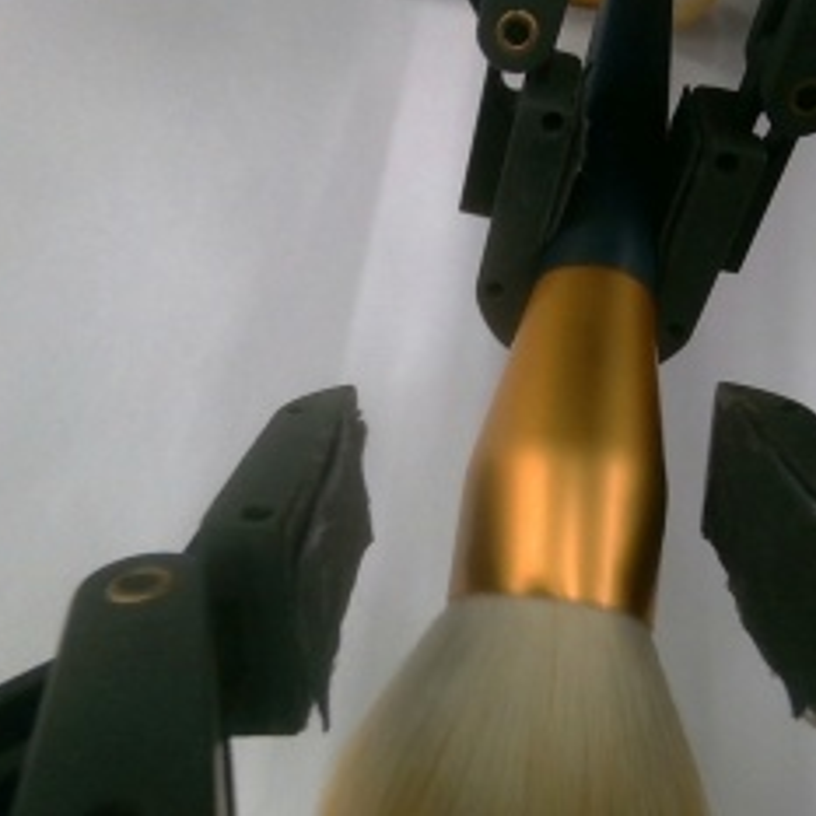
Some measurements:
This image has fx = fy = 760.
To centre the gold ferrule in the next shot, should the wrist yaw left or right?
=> right
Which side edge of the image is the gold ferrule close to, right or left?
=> right
